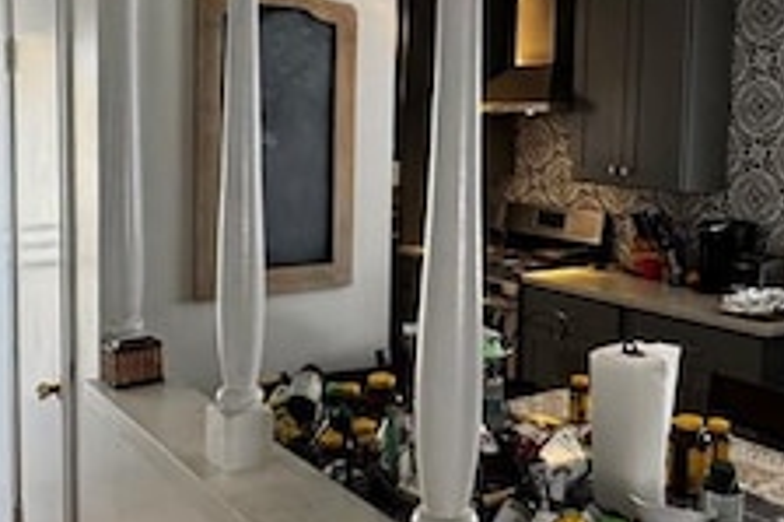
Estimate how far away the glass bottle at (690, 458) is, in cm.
195.8
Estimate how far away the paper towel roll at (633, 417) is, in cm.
178.7
